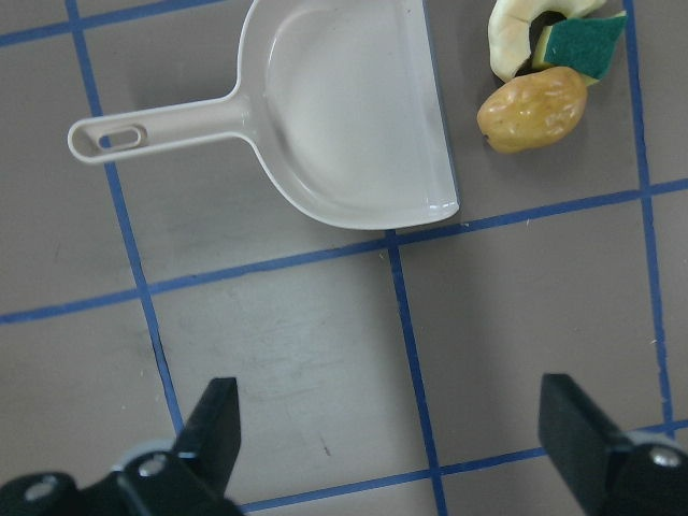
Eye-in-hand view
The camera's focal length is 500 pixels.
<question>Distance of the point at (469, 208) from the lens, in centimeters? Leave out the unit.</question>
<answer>46.4</answer>
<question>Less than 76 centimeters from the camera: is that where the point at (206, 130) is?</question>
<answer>Yes.</answer>
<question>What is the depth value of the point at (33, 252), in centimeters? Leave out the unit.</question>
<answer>46.4</answer>
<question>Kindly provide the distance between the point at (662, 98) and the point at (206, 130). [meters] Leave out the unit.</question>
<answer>0.401</answer>
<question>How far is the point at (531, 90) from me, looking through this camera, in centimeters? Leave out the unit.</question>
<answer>40.8</answer>
